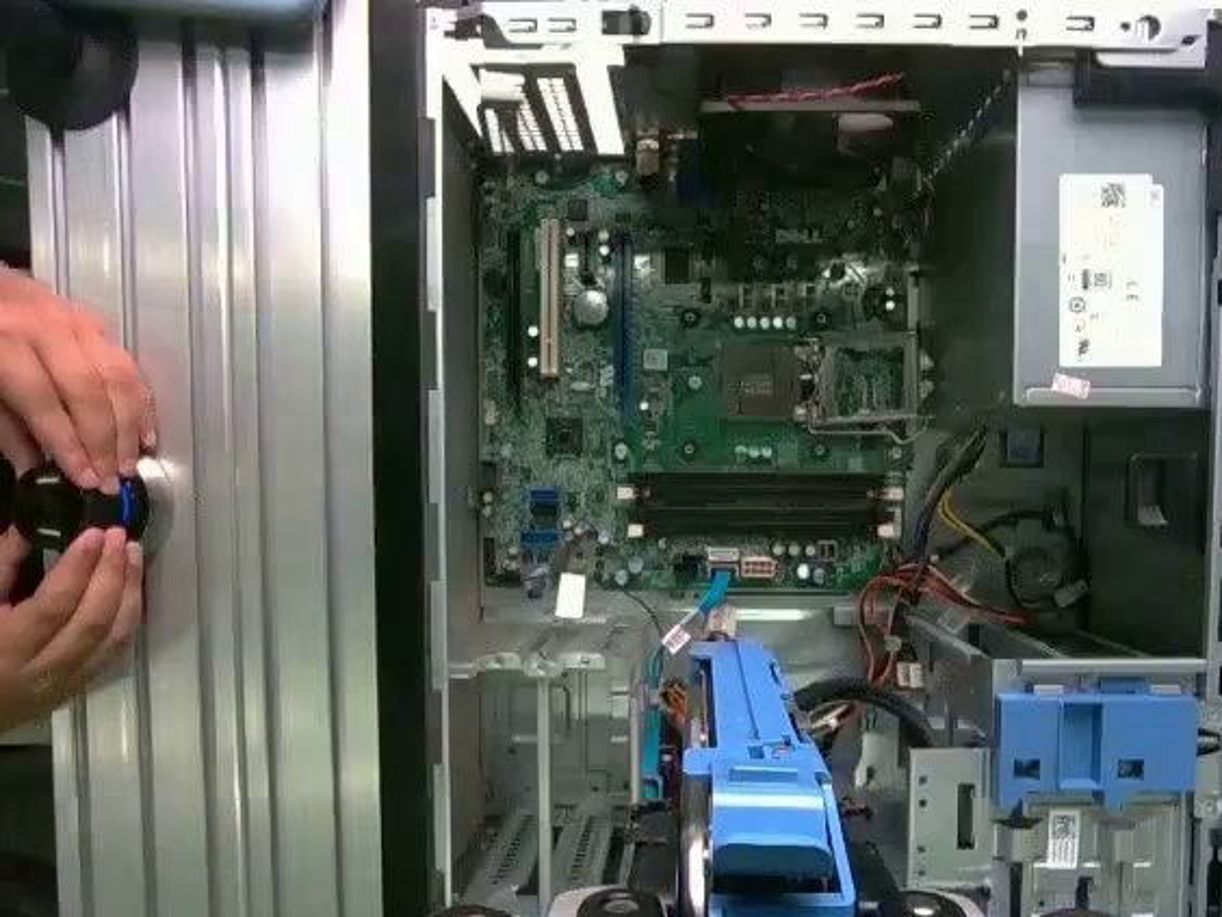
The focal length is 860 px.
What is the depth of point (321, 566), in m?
0.51
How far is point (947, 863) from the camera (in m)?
0.36
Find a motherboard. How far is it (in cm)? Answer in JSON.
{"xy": [700, 369], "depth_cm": 49.0}
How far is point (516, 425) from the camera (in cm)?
49.0
